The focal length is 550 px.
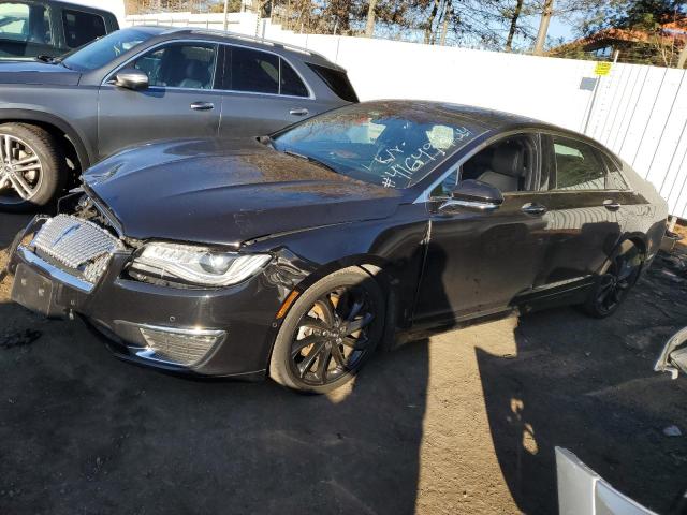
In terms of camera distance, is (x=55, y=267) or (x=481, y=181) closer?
(x=55, y=267)

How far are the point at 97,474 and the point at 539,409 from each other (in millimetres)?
2488

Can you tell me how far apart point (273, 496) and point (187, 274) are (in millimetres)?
1036

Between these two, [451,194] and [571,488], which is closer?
[571,488]

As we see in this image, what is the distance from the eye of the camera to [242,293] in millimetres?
2506

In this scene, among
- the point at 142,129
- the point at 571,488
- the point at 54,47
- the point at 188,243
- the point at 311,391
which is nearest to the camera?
the point at 571,488

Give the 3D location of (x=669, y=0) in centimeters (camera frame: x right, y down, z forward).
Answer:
(1070, -845, 1803)

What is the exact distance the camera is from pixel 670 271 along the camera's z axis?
6684 millimetres

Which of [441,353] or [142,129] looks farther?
[142,129]

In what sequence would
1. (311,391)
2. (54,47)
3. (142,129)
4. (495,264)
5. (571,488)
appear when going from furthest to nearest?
(54,47), (142,129), (495,264), (311,391), (571,488)

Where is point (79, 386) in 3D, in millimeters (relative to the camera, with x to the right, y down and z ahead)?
(-1328, 652, 2766)

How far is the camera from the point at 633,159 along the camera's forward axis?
8922mm

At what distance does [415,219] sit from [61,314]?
6.14ft

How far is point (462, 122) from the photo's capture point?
3.69 metres

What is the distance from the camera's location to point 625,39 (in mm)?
19203

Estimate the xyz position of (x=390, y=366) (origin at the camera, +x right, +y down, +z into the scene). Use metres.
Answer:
(0.30, 0.69, 3.50)

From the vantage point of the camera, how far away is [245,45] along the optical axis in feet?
18.1

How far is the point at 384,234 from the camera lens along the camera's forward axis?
9.68 ft

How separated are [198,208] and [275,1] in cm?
2848

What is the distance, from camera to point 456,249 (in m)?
3.29

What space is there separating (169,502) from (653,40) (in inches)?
773

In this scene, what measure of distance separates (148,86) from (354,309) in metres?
3.14

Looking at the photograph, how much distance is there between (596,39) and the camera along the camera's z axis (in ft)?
66.1
